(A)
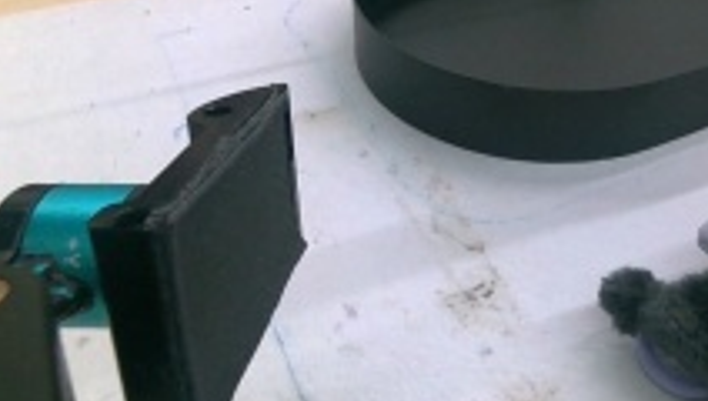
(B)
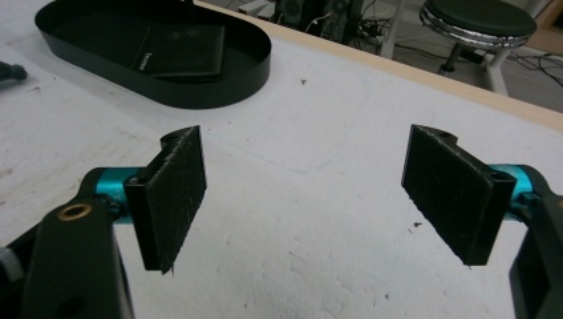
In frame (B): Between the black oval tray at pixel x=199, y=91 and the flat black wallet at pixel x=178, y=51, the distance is 4 inches.
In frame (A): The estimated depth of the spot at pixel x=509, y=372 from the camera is 7 inches.
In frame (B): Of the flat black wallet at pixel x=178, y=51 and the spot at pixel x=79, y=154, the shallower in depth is the spot at pixel x=79, y=154.
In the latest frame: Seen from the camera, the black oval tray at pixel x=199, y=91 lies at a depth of 11 inches.
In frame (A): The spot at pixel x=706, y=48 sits 11 inches from the camera.
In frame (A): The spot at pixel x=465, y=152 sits 10 inches from the camera.
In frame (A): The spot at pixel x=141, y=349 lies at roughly 3 inches from the camera.
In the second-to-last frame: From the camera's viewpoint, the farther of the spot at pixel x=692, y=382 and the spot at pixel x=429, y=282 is the spot at pixel x=429, y=282.
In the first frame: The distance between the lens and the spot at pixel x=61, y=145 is 11 inches.
